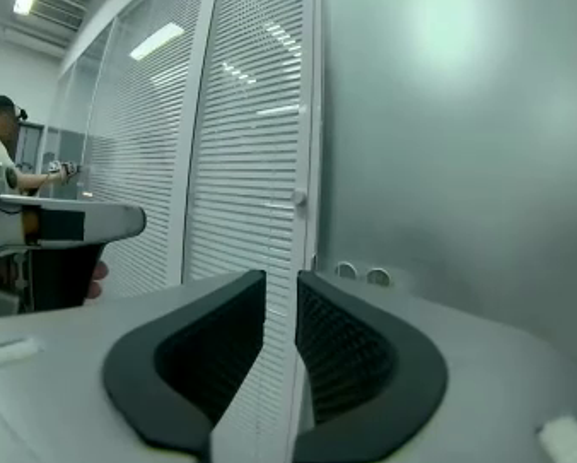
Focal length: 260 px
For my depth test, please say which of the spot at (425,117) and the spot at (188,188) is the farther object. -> the spot at (188,188)
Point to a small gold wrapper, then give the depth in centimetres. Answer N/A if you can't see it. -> N/A
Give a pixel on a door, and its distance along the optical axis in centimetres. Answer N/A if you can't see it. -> (507,99), 30 centimeters
